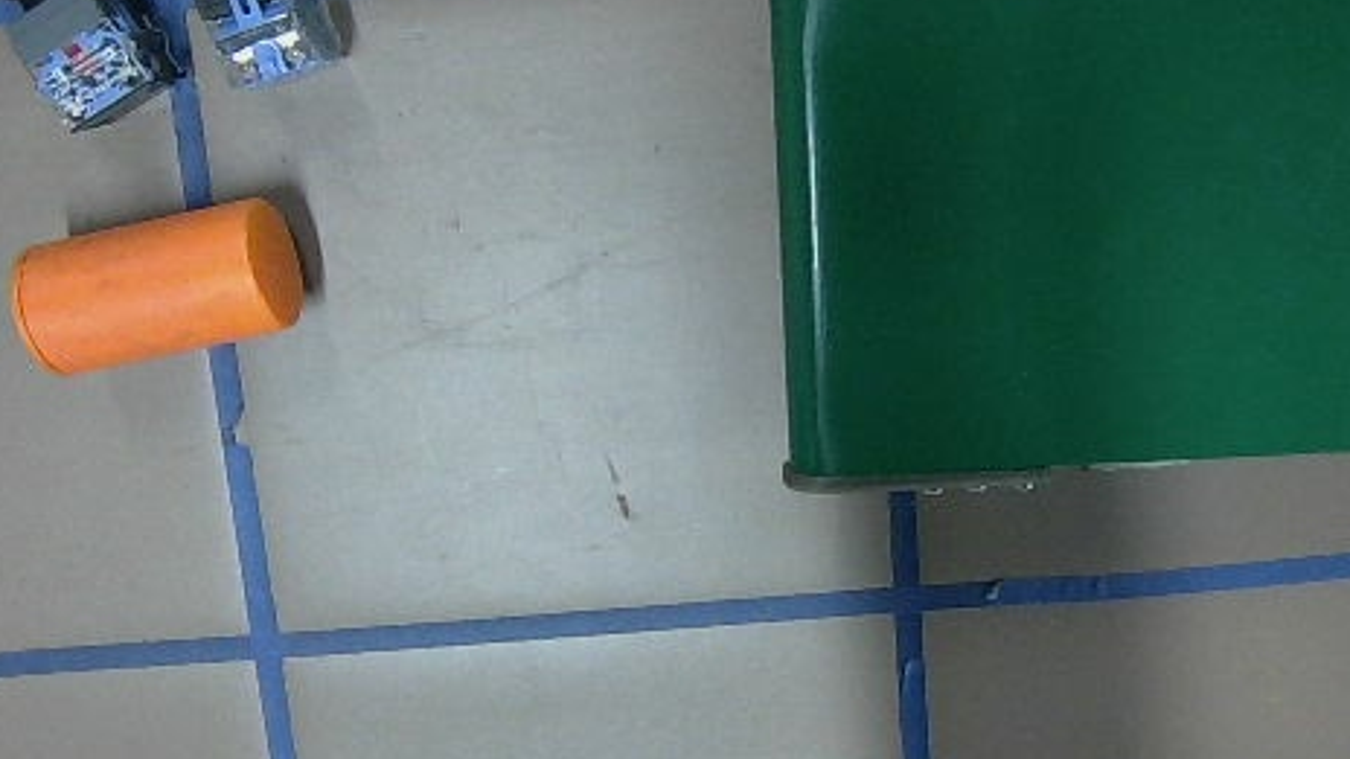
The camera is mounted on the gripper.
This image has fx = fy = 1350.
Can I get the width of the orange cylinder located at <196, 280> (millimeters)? 43 mm
